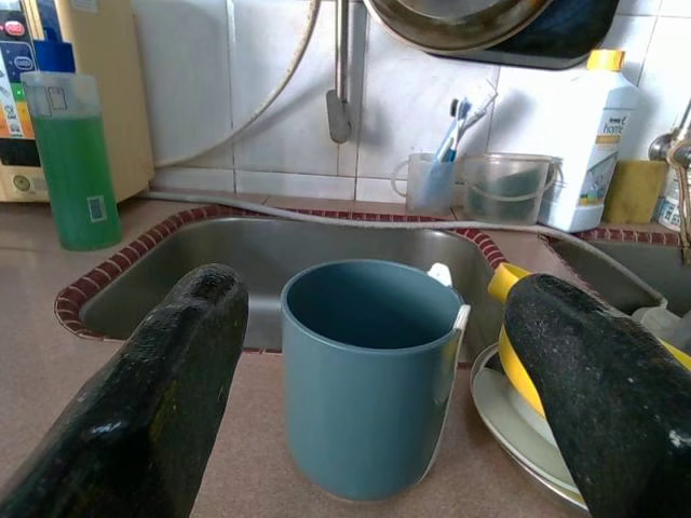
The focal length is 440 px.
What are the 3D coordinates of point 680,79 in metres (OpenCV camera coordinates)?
(0.464, -0.247, 0.598)

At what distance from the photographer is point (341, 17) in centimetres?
56.0

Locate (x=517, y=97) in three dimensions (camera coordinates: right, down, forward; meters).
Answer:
(0.243, -0.228, 0.616)

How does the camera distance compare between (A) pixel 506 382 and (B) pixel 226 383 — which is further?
(A) pixel 506 382

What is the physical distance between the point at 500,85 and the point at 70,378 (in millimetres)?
610

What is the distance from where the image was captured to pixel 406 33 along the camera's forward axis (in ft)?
1.844

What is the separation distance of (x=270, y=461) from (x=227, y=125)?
54.2 cm

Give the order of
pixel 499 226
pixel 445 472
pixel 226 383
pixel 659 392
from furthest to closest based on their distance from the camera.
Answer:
pixel 499 226 → pixel 445 472 → pixel 226 383 → pixel 659 392

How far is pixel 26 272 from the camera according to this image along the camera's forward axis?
405mm

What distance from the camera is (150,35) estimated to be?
0.606m

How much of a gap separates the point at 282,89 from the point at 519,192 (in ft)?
1.134

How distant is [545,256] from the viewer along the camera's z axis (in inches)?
19.91

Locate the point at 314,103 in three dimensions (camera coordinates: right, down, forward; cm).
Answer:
(-4.9, -22.5, 63.2)

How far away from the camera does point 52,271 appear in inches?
16.12

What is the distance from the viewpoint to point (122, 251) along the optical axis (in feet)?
1.507

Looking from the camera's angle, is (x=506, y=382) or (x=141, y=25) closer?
(x=506, y=382)

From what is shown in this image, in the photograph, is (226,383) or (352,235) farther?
(352,235)

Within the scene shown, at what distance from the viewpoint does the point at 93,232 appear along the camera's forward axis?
0.451m

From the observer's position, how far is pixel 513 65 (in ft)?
1.962

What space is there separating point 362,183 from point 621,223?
393 millimetres

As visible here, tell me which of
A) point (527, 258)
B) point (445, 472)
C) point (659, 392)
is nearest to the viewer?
point (659, 392)

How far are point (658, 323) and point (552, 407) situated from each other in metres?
0.651

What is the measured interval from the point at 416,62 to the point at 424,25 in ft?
0.234
